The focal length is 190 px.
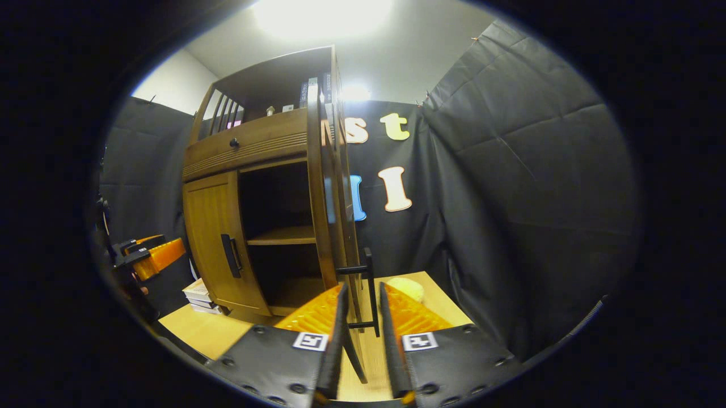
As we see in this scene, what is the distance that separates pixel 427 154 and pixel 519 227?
927 millimetres

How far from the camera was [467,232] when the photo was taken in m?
0.864

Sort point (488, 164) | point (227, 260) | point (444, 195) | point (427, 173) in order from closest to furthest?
point (227, 260) → point (488, 164) → point (444, 195) → point (427, 173)

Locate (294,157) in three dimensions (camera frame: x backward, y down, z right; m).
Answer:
(-0.408, -0.142, -0.172)

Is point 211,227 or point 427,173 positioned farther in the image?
point 427,173

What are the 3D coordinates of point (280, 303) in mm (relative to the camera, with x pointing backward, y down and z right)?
(-496, 366, -285)

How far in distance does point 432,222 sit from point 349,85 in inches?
59.36

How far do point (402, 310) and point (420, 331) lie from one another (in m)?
0.024

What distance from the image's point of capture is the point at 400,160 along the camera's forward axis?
128.1 centimetres

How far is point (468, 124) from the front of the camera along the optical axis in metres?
0.719

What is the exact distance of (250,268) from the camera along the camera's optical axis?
41.5 centimetres

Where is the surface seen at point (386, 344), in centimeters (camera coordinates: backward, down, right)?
(-6.1, 7.0, 1.0)

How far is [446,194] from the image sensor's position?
3.369 ft

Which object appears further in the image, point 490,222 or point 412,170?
point 412,170

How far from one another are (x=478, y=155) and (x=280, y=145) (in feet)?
2.628

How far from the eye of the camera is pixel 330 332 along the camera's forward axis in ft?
0.228

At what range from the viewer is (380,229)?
125.6cm

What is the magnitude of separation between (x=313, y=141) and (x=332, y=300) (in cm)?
13.1

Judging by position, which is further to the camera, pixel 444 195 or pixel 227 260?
pixel 444 195

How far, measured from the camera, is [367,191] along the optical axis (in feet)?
4.133

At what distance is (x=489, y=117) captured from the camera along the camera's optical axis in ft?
1.786

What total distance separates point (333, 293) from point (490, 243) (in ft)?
2.803

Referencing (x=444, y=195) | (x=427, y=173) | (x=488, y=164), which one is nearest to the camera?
(x=488, y=164)
